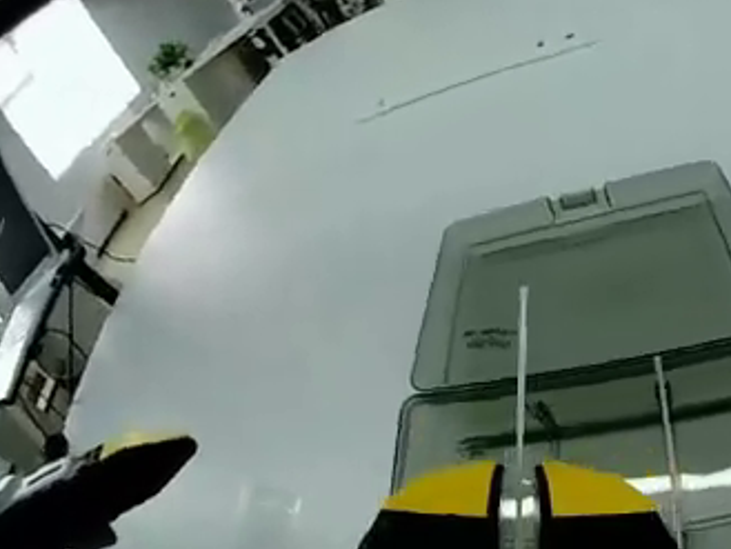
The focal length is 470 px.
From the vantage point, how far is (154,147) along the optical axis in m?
4.308

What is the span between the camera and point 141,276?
689mm

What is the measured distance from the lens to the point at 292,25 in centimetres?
386.5

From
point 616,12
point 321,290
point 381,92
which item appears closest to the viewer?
point 321,290

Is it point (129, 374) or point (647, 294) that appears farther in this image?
point (129, 374)

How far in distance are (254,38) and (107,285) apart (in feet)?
12.880

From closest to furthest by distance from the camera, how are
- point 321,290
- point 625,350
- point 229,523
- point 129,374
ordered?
point 625,350
point 229,523
point 321,290
point 129,374

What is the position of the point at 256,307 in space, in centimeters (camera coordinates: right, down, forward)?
(-9.9, 3.0, 41.6)

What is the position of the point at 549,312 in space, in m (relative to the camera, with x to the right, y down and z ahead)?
(0.090, 0.019, 0.217)

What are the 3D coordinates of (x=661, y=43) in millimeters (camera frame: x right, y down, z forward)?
(259, -218, 331)

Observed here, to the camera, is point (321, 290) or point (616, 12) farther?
point (616, 12)

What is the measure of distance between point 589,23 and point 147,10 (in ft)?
19.343

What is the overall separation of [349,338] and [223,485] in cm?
14.6

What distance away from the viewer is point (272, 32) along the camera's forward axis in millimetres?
3747

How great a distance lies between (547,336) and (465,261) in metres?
0.075

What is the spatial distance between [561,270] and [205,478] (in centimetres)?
29.4

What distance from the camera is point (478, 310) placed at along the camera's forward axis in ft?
0.777

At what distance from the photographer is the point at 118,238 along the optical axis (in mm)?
4253

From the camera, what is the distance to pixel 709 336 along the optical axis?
15.7cm

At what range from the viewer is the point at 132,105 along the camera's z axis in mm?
4508

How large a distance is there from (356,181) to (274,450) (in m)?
0.264

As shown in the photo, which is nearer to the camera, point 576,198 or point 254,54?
point 576,198

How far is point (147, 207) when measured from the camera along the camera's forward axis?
4.234 m
